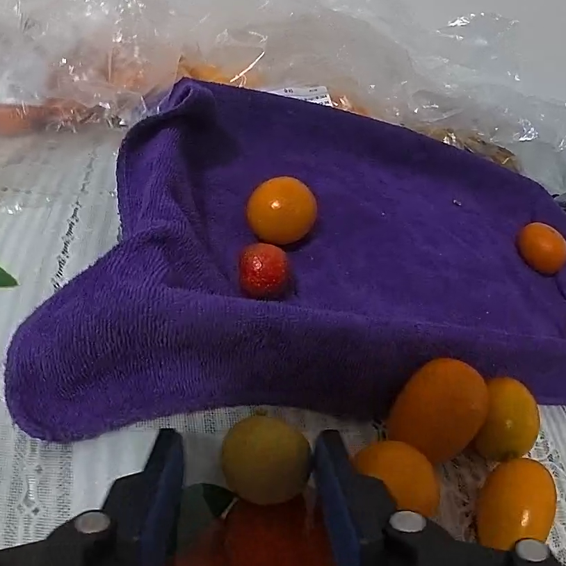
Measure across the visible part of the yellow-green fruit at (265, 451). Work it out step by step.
Real span: about 2.6 cm
Opposite edges: (259, 505), (270, 416)
Span in the image = sqrt((270 - 259)^2 + (505 - 416)^2) = 90 px
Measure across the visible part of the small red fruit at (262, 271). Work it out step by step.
Real span: about 2.0 cm
Opposite edges: (238, 271), (289, 271)
Span in the image = 289 - 238 = 51 px
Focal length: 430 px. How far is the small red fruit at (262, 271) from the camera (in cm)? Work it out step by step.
Depth = focal length * real span / span in the image = 430 * 2.0 / 51 = 16.9 cm
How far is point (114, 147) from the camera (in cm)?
23.7
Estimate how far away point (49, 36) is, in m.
0.203
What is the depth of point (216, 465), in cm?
12.9
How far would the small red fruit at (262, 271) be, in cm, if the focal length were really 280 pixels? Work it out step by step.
Depth = focal length * real span / span in the image = 280 * 2.0 / 51 = 11.0 cm
